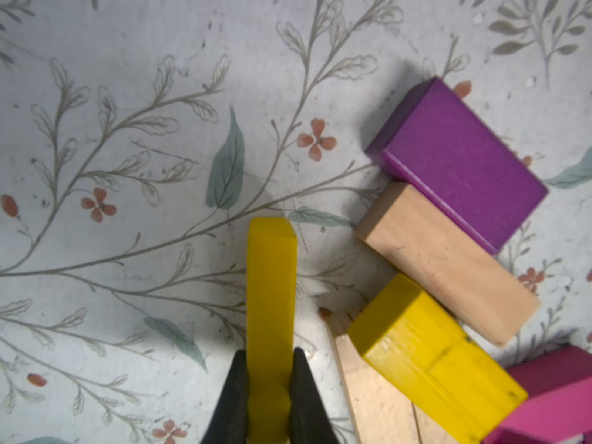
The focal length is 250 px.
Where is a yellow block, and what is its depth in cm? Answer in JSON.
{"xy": [408, 338], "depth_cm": 8.0}
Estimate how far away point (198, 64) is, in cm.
8.8
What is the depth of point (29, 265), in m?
0.098
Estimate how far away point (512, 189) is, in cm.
8.8
